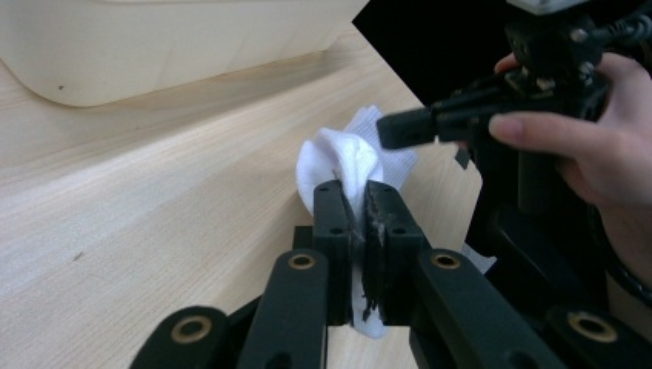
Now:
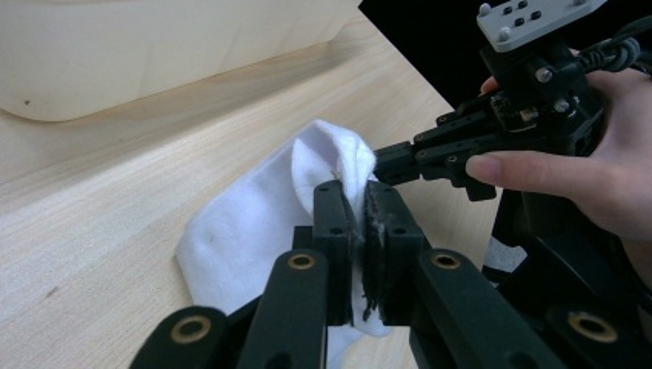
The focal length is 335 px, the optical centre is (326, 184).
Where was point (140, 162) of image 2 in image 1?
[154, 148]
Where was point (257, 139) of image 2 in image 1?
[258, 134]
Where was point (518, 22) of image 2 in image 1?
moved
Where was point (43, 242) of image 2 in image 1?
[70, 212]
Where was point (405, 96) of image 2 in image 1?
[392, 104]
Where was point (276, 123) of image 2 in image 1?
[275, 122]
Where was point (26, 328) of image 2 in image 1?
[58, 285]
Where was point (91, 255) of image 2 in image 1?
[112, 227]
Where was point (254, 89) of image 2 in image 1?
[256, 90]
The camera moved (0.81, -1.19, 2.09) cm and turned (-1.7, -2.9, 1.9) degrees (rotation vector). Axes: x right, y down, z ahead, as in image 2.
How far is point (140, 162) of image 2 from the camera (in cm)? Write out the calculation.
Match in image 1: (154, 148)
Lens distortion: small
Without the rotation = (154, 148) rotated by (1.7, 2.9, -1.9) degrees = (173, 144)
Disparity in x = 173 - 140 = 33 px
Pixels from centre = 173 - 326 = -153 px
Depth = (focal length * move right - pixels from centre * move ahead) / disparity = (335 * 0.81 - (-153) * 2.09) / 33 = (271.35 - (-319.77)) / 33 = 591.12 / 33 = 17.9 cm
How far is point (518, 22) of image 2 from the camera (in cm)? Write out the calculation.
Match in image 1: it moved, so can't triangulate
Depth by eye ~ 15.7 cm
